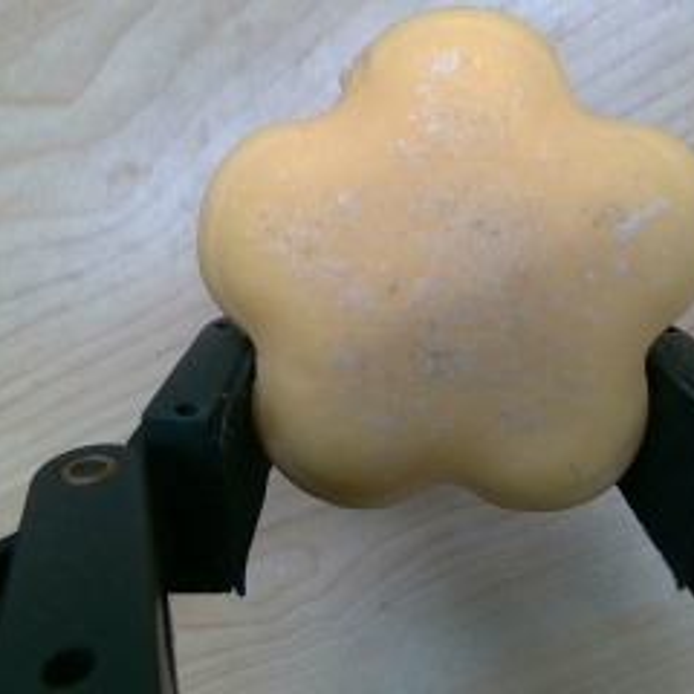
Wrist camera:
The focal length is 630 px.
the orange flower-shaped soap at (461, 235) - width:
5.9 centimetres.
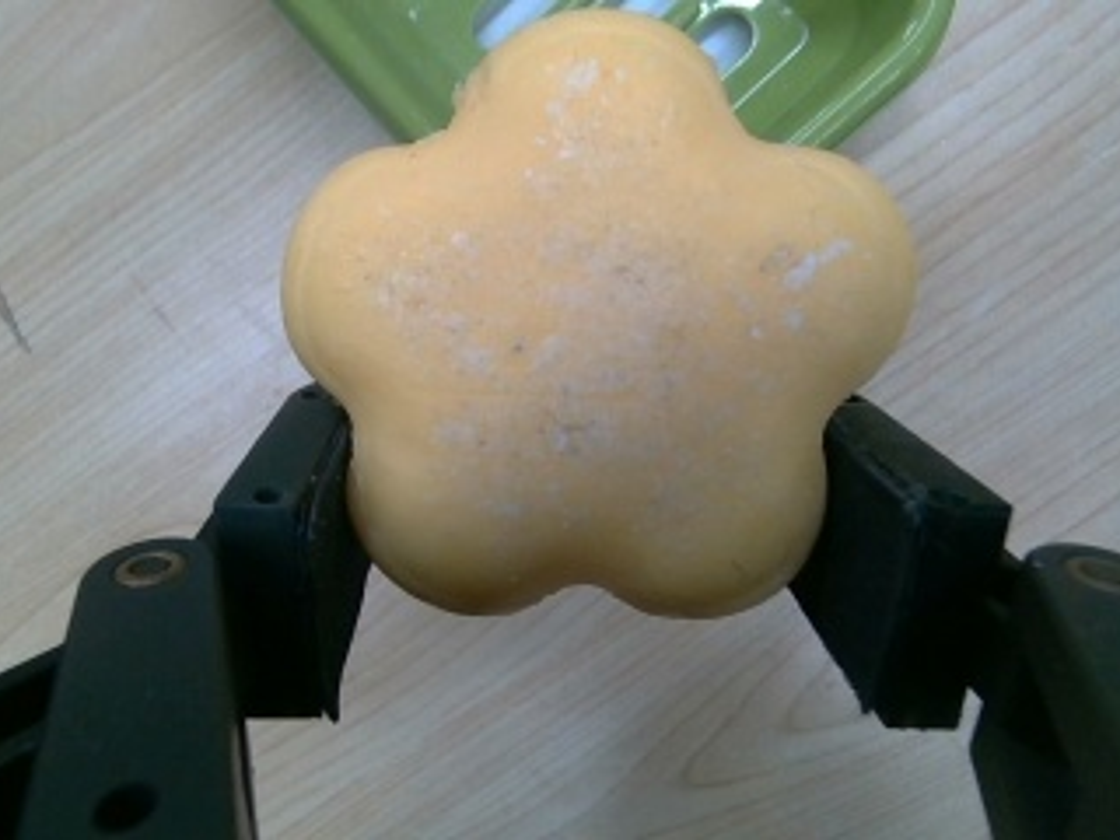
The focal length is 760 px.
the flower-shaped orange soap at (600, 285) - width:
5.9 centimetres.
